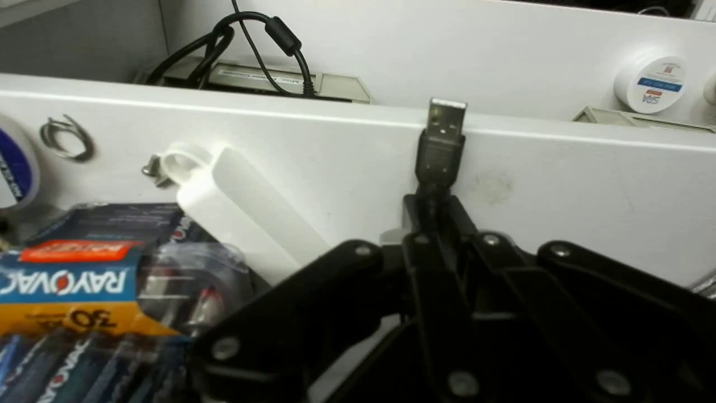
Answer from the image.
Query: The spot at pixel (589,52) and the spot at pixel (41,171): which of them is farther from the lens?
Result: Probably the spot at pixel (589,52).
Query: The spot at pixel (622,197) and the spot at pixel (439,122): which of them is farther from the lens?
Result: Probably the spot at pixel (622,197).
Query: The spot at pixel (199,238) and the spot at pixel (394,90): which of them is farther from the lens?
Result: Probably the spot at pixel (394,90).
